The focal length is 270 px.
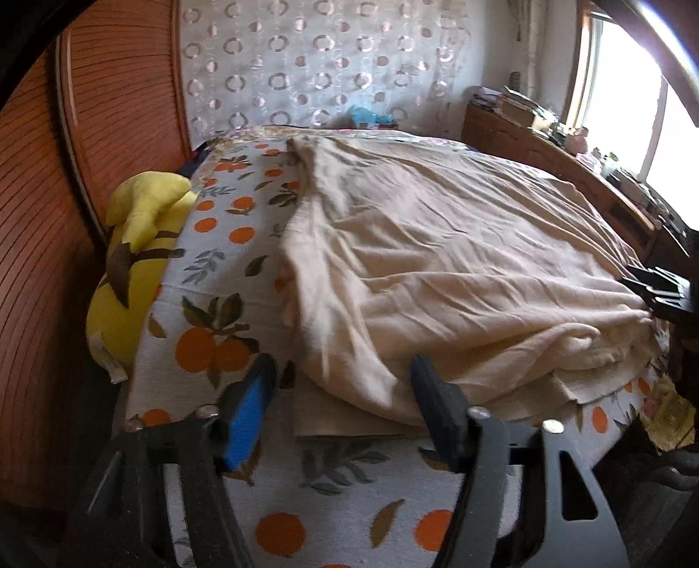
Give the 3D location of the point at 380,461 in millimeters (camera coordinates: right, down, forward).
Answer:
(16, 70, 98)

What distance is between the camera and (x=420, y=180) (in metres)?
0.249

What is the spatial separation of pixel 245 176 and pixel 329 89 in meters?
1.790

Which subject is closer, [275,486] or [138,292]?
[275,486]

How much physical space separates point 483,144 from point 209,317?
213.6 cm

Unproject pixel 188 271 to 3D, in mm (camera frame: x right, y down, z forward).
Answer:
(-100, -15, 154)

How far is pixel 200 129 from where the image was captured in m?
1.474

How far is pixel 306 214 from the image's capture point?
17.6 centimetres

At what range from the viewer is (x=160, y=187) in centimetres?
31.9

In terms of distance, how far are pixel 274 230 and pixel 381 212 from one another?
77 millimetres

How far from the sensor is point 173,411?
101mm

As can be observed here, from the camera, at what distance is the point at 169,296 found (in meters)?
0.141

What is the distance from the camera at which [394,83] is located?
1.470 meters

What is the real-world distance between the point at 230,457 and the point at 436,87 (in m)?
2.224

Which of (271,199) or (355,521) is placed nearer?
(355,521)

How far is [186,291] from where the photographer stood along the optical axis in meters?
0.145

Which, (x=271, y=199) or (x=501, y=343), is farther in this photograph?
(x=271, y=199)
